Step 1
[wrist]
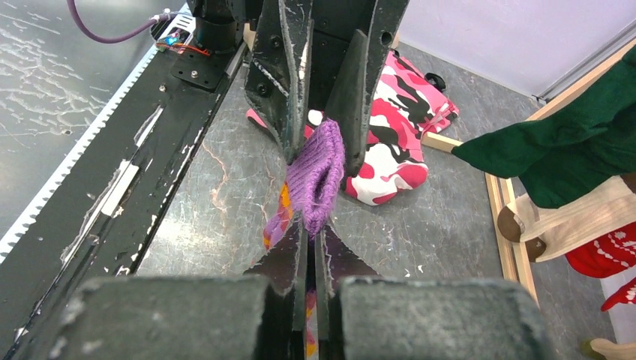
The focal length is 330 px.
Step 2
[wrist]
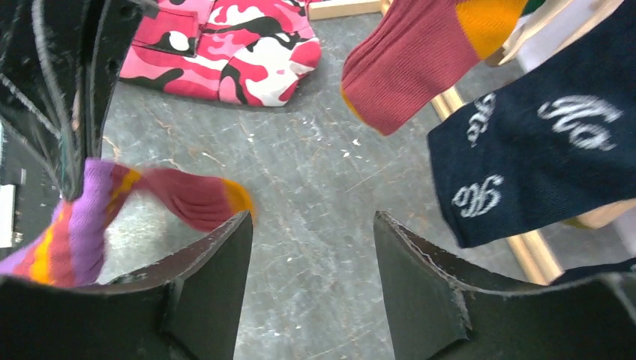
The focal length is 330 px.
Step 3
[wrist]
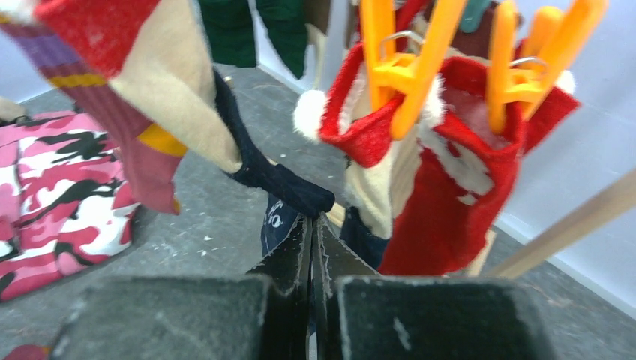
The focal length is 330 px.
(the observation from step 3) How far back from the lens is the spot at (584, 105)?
15.3 in
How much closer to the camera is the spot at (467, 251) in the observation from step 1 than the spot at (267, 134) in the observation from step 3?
5.4 in
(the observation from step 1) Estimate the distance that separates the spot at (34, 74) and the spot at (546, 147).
24.7 in
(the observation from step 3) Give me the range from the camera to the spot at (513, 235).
21.5 in
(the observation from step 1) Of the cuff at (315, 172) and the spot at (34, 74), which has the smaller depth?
the cuff at (315, 172)
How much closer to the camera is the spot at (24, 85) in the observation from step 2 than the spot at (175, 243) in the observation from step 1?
8.2 in
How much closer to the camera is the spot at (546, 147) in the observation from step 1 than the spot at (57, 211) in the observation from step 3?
5.2 in
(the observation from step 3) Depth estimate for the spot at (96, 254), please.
17.7 in
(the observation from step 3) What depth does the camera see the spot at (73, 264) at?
17.4 in
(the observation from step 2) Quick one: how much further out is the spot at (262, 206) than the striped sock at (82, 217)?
8.3 in
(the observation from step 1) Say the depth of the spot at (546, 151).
13.6 in
